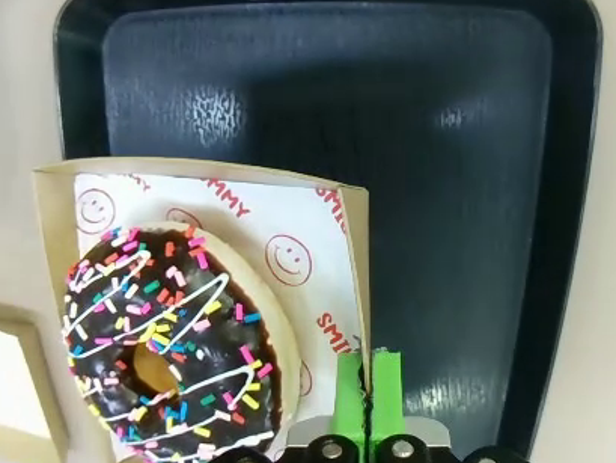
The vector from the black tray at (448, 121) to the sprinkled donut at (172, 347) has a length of 18.8cm.
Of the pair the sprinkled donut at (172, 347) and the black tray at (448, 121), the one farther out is the black tray.
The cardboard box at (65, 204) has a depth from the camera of 18.9cm.
